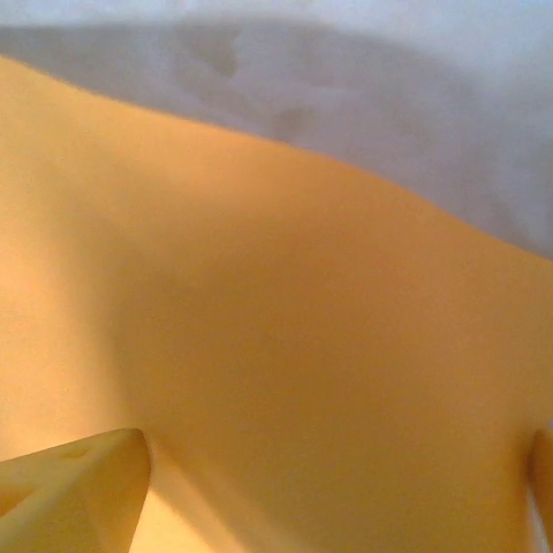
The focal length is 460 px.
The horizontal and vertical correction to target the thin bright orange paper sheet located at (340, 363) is 0.0 centimetres right and 1.6 centimetres up.
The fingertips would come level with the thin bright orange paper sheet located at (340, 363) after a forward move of 0.9 centimetres.
